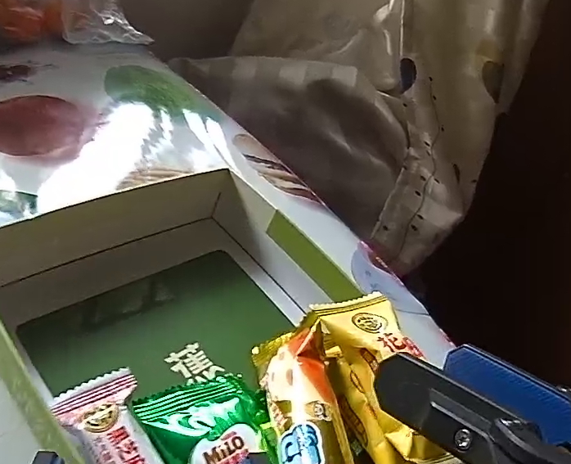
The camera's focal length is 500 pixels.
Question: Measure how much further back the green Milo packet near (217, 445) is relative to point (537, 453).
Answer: 70 millimetres

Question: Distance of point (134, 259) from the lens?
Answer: 236 millimetres

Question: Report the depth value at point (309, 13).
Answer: 665 millimetres

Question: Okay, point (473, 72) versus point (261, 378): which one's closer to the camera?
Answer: point (261, 378)

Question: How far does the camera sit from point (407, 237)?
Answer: 623 millimetres

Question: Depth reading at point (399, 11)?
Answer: 559 millimetres

